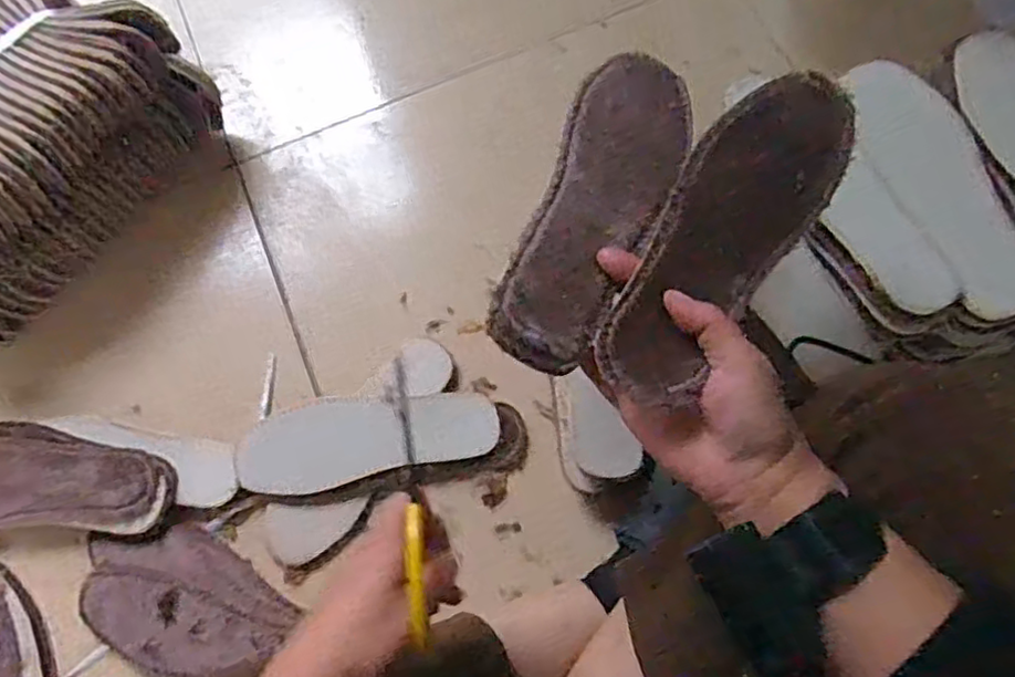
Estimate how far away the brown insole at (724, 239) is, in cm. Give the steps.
Endpoints: (829, 78), (612, 390)
Real size: about 22.1 cm
Size in the image = sqrt((829 - 612)^2 + (390 - 78)^2) = 380 px
Focal length: about 710 px
Distance from the camera = focal length * real size / size in the image = 710 * 22.1 / 380 = 41.3 cm
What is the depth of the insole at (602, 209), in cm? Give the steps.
Endpoints: (659, 59), (524, 364)
Real size: about 19.8 cm
Size in the image = sqrt((659 - 524)^2 + (364 - 59)^2) = 334 px
Distance from the camera = focal length * real size / size in the image = 710 * 19.8 / 334 = 42.1 cm
